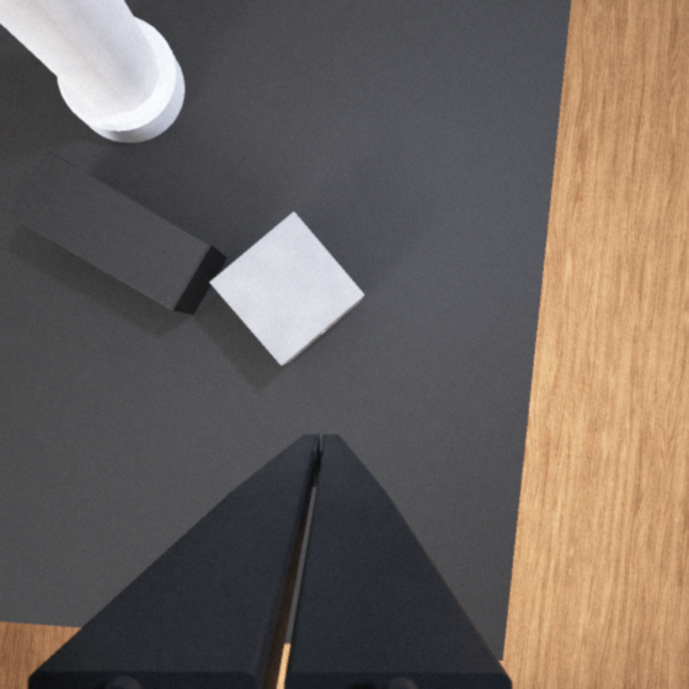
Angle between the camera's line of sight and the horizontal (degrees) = 88
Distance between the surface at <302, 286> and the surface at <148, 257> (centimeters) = 11.1
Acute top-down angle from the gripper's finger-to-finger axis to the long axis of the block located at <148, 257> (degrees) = 30
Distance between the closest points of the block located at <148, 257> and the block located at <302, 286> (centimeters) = 1.4
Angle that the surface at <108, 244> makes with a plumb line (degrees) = 90
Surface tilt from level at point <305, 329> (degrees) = 0
